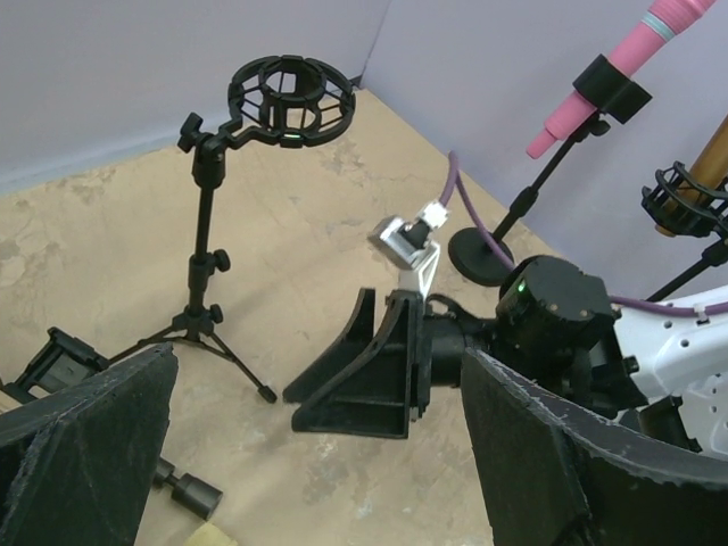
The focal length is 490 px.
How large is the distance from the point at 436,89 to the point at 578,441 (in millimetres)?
918

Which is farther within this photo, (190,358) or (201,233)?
(190,358)

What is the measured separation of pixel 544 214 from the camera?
868 mm

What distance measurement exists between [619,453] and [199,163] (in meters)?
0.323

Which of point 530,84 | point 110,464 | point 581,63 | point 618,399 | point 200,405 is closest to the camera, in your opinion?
point 110,464

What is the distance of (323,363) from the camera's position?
420mm

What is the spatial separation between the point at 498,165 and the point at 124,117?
2.033ft

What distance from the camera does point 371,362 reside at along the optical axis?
341 mm

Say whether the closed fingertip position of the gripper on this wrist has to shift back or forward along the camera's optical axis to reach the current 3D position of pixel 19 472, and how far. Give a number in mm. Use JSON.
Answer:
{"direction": "back", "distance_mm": 76}

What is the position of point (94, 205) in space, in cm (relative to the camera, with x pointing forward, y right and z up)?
(62.0, -35.0, 8.8)

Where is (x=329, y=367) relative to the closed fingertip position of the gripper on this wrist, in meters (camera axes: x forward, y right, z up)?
(0.270, -0.016, -0.056)

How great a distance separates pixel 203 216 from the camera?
382mm

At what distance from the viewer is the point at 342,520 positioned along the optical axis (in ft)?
1.597

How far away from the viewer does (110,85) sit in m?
0.627

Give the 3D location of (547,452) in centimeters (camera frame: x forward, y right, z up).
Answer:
(8.7, 3.3, -3.2)

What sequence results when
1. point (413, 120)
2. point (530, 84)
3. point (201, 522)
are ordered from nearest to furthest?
point (201, 522)
point (530, 84)
point (413, 120)

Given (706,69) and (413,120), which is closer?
(706,69)

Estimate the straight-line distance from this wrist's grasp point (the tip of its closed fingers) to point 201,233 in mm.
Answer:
286

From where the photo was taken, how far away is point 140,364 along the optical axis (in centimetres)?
11.9

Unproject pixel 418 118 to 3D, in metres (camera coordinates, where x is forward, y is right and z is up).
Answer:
(0.968, 0.106, 0.303)

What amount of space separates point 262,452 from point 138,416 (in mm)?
418

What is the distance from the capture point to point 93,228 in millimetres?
599

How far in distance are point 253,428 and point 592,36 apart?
0.697 metres

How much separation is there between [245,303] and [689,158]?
2.077 feet

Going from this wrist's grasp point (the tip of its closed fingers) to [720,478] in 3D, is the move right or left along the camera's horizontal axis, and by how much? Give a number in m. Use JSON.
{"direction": "right", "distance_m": 0.052}

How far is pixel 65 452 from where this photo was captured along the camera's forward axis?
0.084 meters

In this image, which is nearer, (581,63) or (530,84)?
(581,63)
